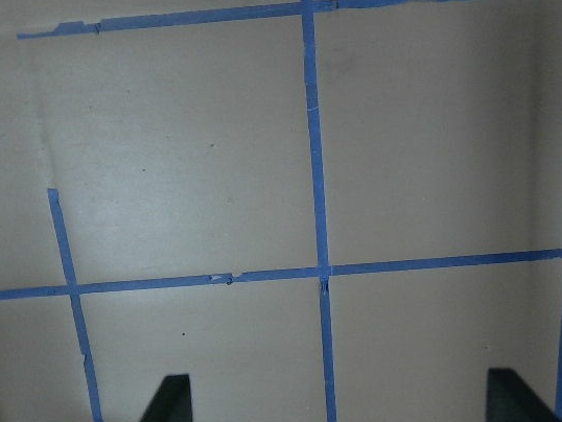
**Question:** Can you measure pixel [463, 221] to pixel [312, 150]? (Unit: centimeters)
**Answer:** My estimate is 16cm.

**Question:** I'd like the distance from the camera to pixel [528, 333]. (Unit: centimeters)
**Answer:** Estimated at 48cm.

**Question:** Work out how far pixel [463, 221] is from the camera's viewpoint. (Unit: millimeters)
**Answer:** It's about 450mm away.

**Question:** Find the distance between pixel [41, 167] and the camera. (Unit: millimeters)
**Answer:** It's roughly 452mm from the lens.

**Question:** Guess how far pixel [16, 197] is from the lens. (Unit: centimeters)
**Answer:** Maybe 46cm.

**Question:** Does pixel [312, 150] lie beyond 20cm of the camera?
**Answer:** yes

